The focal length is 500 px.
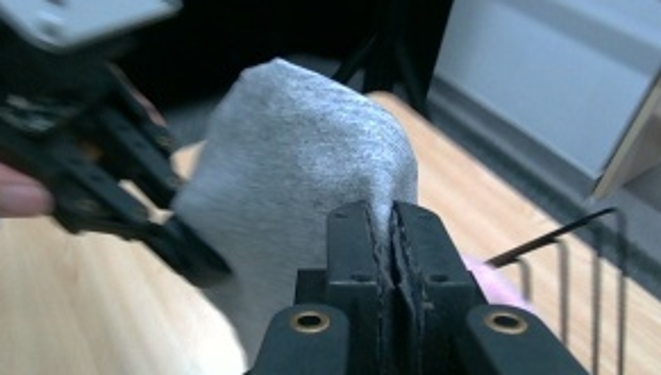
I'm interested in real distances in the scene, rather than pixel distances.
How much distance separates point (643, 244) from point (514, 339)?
1.574 metres

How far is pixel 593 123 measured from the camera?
1.426m

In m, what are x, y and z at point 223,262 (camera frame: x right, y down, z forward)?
(-0.046, 0.032, 0.212)

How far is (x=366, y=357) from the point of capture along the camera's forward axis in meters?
0.076

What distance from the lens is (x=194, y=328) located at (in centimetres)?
42.1

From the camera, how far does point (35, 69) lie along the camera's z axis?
7.24 inches

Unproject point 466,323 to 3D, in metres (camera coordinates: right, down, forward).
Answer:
(0.019, 0.019, 0.068)

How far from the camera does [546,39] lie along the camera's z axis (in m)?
1.457

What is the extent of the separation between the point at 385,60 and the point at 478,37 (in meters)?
0.322

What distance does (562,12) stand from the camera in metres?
1.391

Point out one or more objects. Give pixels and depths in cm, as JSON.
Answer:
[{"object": "fabric", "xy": [300, 178], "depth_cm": 14.0}]

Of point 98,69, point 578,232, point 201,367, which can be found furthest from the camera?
point 578,232

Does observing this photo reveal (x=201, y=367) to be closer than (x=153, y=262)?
Yes

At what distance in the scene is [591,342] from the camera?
437 millimetres

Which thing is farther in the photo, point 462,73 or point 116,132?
point 462,73

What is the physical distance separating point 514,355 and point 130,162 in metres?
0.202

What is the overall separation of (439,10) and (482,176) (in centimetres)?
107.0

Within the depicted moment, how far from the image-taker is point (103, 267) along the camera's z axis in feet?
1.523
